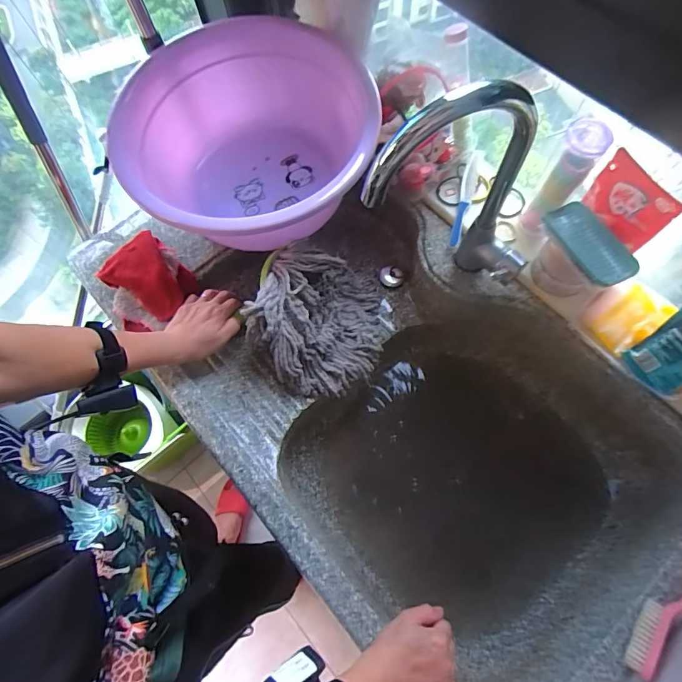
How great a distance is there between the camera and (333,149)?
76.6 centimetres

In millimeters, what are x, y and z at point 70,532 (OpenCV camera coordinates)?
(-185, 131, 291)

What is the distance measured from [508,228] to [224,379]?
0.522 meters

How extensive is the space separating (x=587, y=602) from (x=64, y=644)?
0.658 metres

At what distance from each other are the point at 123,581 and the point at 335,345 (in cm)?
45.0

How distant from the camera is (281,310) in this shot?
2.004 feet

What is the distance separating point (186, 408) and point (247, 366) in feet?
0.364

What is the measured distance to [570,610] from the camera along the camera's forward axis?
621 millimetres

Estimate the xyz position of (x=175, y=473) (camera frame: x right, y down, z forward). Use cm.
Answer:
(-55.4, 44.1, 142.5)

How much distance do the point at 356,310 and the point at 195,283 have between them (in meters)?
0.275

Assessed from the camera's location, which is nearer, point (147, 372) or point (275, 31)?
point (275, 31)

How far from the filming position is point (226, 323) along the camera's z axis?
2.121ft

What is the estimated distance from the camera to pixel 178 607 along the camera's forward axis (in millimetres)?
434

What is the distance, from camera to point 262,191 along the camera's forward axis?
2.511ft

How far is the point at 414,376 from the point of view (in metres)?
0.825

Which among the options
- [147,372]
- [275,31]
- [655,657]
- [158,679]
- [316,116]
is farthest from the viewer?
[147,372]

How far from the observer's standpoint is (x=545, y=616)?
0.646 m

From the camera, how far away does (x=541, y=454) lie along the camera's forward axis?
77.5 centimetres

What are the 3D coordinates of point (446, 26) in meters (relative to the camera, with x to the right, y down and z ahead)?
(0.152, -0.453, 0.615)

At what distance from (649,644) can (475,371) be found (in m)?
0.452

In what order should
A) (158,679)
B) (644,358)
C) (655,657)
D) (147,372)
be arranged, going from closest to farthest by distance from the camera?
(158,679), (655,657), (644,358), (147,372)

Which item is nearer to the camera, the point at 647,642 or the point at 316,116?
the point at 647,642

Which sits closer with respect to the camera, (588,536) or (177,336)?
(177,336)
